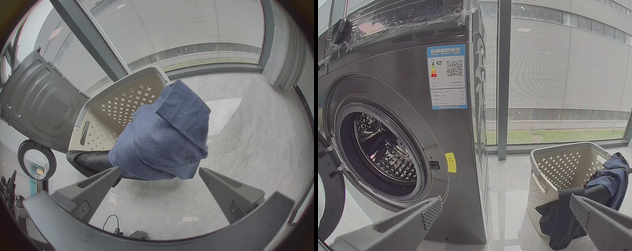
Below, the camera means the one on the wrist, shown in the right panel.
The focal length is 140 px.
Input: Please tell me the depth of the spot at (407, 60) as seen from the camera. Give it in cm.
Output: Depth: 22.7 centimetres.
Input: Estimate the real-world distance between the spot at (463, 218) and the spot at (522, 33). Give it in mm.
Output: They're about 1099 millimetres apart.
